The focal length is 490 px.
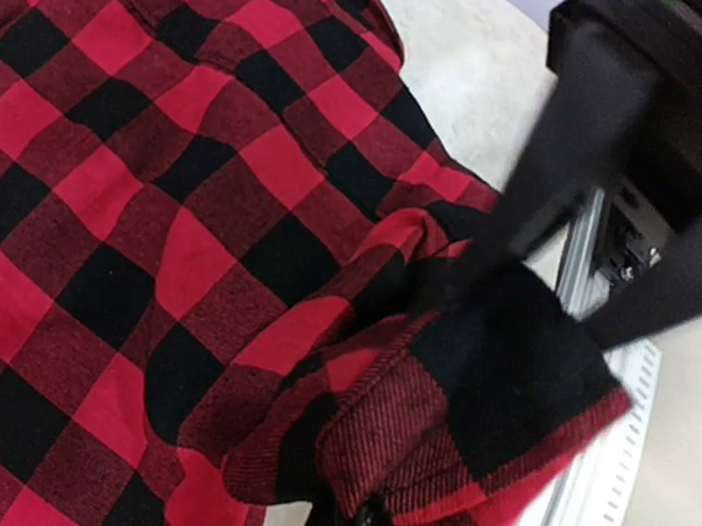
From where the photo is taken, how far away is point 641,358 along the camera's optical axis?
1.219 ft

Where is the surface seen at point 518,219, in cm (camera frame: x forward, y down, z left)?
(9.4, -0.9, -3.3)

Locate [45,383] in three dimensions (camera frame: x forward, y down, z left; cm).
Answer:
(19.7, 5.7, 14.3)

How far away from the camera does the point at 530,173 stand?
0.09m

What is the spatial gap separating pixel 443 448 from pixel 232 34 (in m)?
0.28

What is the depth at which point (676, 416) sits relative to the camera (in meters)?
0.37

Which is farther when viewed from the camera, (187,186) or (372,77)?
(372,77)

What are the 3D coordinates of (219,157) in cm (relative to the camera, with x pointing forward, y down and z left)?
(24.7, -5.5, 6.8)

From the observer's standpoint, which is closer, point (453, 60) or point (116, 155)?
point (116, 155)

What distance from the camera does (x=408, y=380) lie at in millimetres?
89

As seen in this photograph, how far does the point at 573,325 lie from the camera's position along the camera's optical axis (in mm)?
88

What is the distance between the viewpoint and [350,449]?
83mm

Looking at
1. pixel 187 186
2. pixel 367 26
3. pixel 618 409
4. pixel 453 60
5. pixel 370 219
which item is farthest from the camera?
pixel 453 60

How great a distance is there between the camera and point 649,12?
0.265 feet

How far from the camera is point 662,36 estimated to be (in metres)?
0.08

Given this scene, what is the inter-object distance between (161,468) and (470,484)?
6.70 inches

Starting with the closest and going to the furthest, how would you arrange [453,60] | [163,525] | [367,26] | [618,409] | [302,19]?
[618,409], [163,525], [302,19], [367,26], [453,60]

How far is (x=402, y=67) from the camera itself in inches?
13.61

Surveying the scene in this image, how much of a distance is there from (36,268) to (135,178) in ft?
0.23

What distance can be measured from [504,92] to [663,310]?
0.37 metres

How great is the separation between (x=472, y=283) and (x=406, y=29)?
34.1cm

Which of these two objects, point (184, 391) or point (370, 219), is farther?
point (370, 219)
